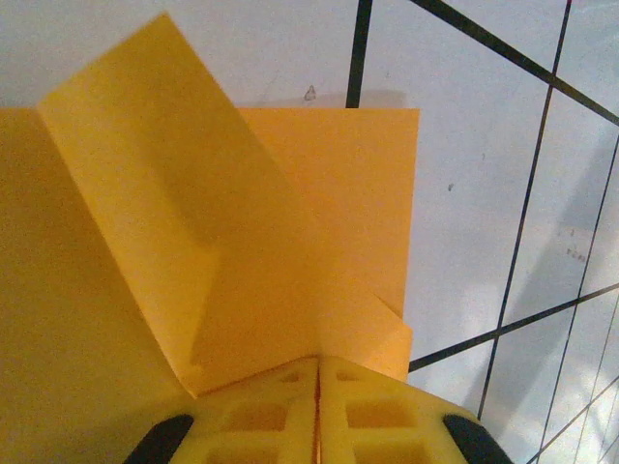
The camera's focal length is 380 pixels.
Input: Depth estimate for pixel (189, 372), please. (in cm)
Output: 7.1 cm
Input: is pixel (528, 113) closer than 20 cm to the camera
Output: yes
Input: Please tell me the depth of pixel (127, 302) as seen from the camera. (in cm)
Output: 6.1 cm
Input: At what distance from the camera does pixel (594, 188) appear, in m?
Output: 0.197 m
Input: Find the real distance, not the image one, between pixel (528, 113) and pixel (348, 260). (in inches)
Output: 3.7 in
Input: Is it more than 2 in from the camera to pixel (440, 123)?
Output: yes
